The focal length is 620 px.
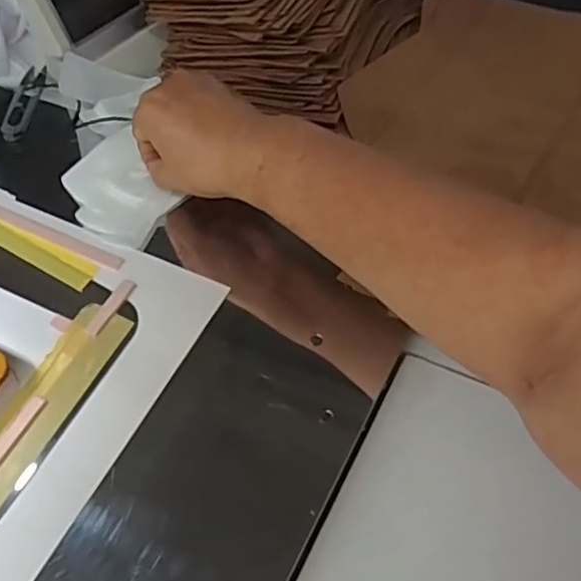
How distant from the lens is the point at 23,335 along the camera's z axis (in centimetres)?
41.2

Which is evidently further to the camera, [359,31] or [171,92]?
[359,31]

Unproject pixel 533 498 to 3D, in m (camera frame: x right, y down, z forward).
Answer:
(0.137, 0.118, 0.349)

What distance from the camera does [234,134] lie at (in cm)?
38.8

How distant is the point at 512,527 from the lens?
0.344 meters

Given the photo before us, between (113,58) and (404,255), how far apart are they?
14.77 inches

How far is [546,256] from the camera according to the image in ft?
0.939

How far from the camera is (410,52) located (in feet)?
1.638

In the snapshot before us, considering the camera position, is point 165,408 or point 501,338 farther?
point 165,408

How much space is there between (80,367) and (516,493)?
0.277 m

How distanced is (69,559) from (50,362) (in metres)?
0.129

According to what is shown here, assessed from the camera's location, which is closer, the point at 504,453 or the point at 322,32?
the point at 504,453

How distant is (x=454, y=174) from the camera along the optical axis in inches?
19.81

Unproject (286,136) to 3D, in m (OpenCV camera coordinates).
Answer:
(-0.003, -0.092, 0.378)

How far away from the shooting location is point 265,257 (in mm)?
502

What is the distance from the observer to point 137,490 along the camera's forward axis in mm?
352

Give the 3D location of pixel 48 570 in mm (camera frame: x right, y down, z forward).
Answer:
(-134, 155, 327)

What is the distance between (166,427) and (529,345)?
0.694ft

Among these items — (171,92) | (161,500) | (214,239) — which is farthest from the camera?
(214,239)

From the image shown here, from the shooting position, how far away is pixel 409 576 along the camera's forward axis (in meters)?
0.334

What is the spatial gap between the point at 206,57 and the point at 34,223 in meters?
0.191

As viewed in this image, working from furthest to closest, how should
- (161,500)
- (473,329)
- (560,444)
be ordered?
(161,500)
(473,329)
(560,444)

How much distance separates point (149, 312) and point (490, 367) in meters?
0.225
